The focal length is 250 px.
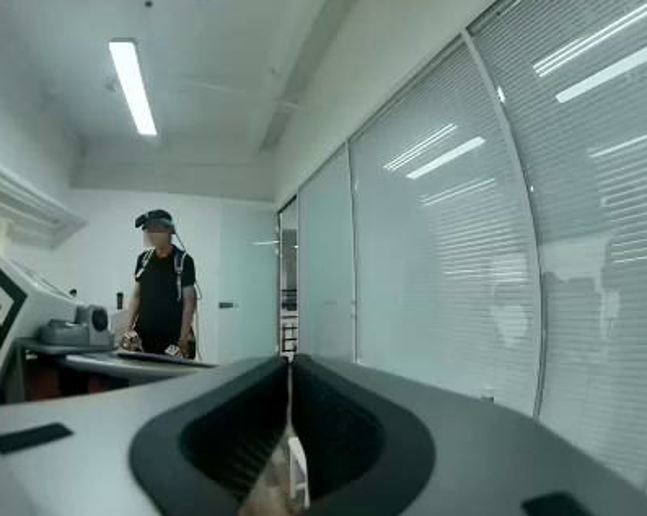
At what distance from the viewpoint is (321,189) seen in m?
2.193

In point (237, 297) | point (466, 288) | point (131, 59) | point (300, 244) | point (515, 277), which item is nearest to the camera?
point (515, 277)

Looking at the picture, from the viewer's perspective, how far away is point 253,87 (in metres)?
2.270

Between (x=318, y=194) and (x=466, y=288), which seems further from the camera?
(x=318, y=194)

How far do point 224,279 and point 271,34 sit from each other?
2.742 metres

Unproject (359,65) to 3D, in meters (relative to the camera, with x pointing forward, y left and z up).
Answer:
(1.568, -0.304, 1.453)

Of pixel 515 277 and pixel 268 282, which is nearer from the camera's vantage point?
pixel 515 277

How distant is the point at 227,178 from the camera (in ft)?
10.460

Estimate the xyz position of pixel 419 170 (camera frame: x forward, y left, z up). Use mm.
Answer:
(1158, -487, 432)

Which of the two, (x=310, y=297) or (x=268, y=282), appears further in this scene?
(x=268, y=282)

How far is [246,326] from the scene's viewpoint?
3.026m

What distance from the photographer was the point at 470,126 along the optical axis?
2.902 ft

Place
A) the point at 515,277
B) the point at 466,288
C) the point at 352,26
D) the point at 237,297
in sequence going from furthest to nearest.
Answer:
the point at 237,297 → the point at 352,26 → the point at 466,288 → the point at 515,277

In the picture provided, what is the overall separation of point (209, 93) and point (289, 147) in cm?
118.9

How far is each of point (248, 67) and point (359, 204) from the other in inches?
73.83

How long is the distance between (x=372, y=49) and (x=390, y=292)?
166.9 centimetres

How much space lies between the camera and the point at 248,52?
1.824m

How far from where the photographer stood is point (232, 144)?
3.287 m

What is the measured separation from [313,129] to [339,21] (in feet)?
3.491

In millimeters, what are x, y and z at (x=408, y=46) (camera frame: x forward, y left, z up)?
(1124, -526, 1217)

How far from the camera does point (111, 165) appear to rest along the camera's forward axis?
2.468 meters

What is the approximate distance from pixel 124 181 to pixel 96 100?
3.607 feet

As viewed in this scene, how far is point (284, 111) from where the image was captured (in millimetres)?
2800
